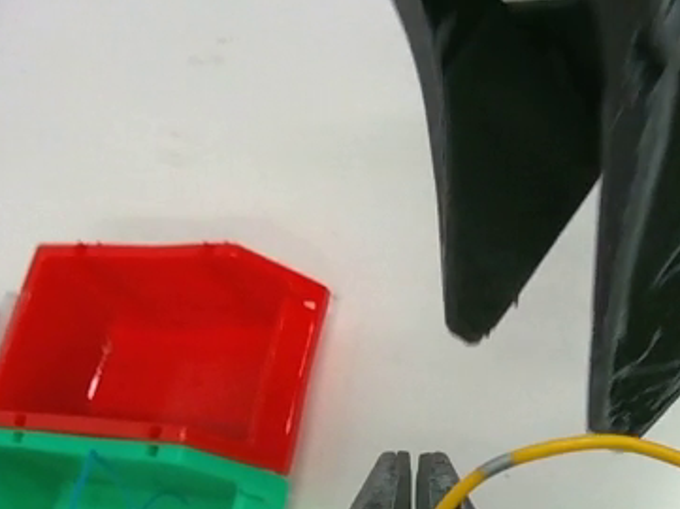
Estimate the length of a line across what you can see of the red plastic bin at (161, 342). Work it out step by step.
Real span ≈ 18.3 cm
Edge pixels: (10, 319), (309, 367)
Span in the image = √((309 − 10)² + (367 − 319)²) = 303 px
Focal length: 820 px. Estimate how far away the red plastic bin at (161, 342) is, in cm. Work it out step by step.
Distance from the camera = focal length × real span ÷ span in the image = 820 × 18.3 ÷ 303 = 49.5 cm
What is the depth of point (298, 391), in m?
0.48
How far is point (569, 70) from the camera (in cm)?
21.9
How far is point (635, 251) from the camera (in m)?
0.15
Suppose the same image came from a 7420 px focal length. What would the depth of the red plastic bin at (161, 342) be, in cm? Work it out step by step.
Distance from the camera = focal length × real span ÷ span in the image = 7420 × 18.3 ÷ 303 = 448.1 cm
